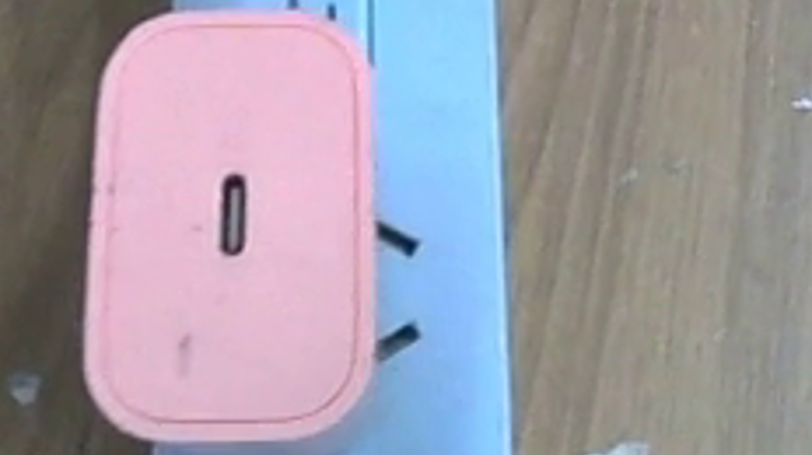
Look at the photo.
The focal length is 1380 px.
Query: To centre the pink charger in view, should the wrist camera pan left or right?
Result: left
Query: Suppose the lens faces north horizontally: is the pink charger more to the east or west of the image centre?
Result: west
